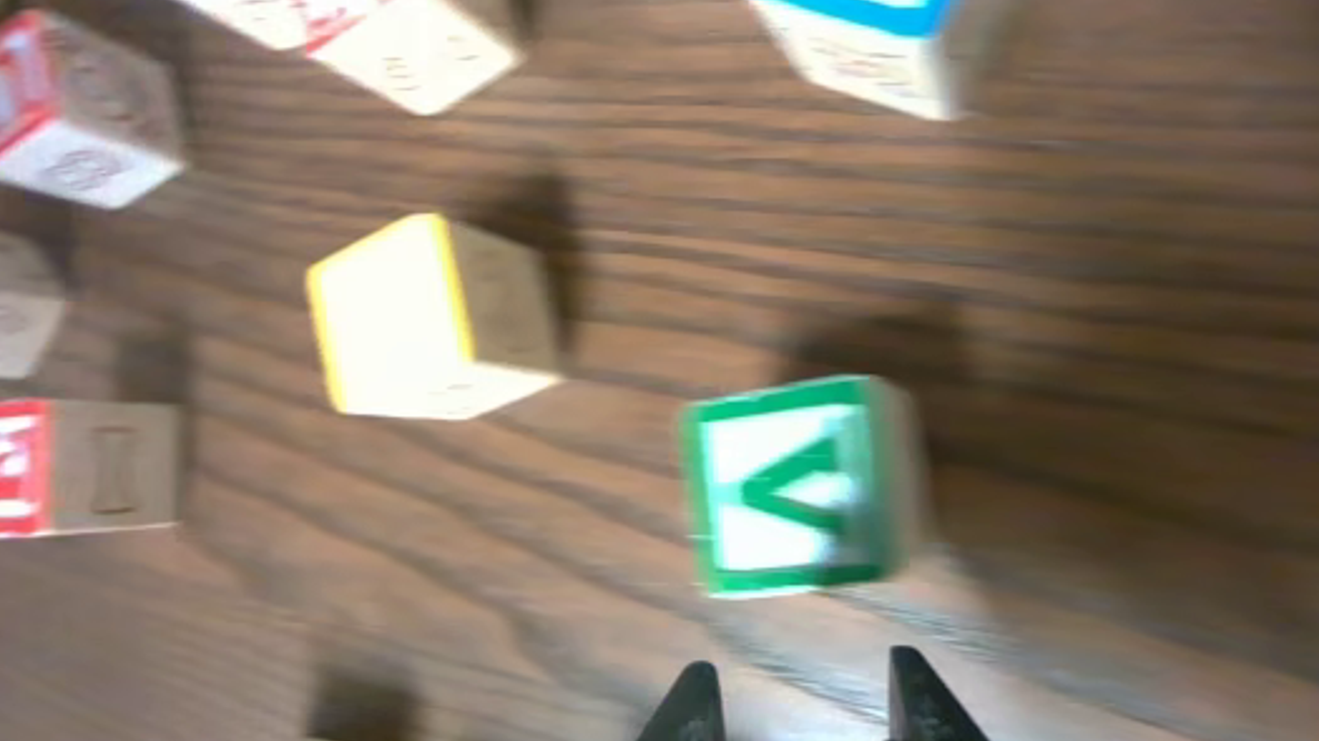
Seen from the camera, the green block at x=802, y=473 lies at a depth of 11.8 cm.
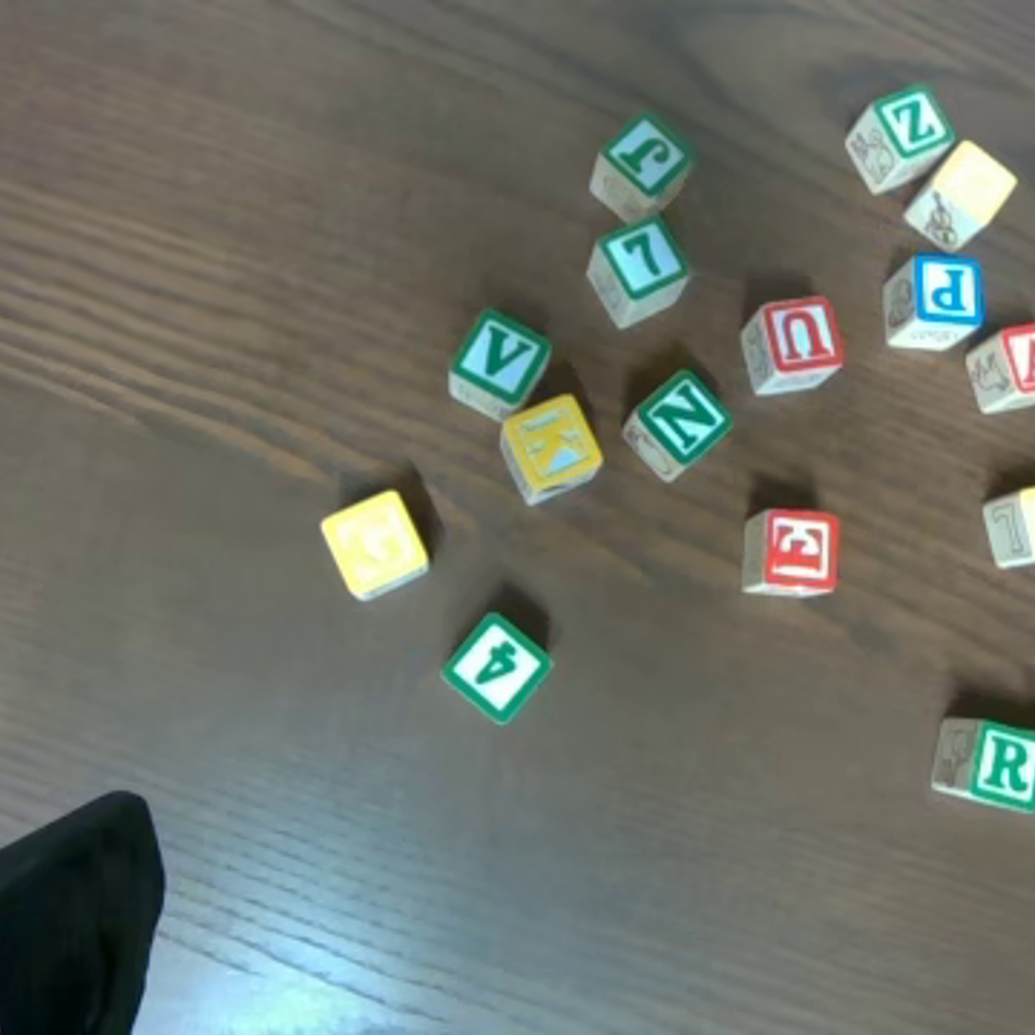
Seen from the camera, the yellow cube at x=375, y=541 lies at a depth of 34.0 cm.
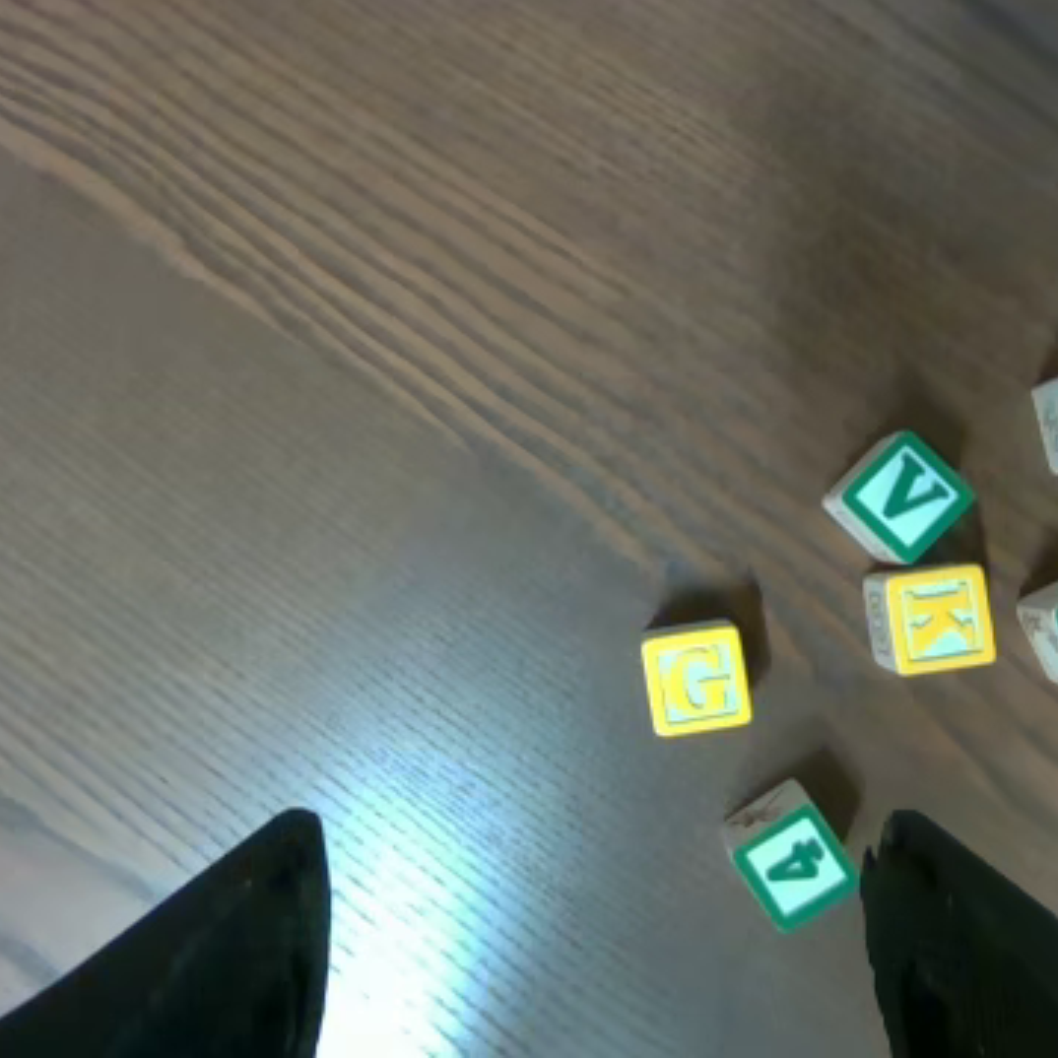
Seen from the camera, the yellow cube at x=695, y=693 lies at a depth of 29.3 cm.
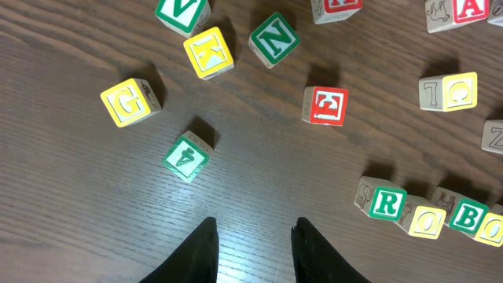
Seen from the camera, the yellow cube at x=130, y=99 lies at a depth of 19.8 cm.
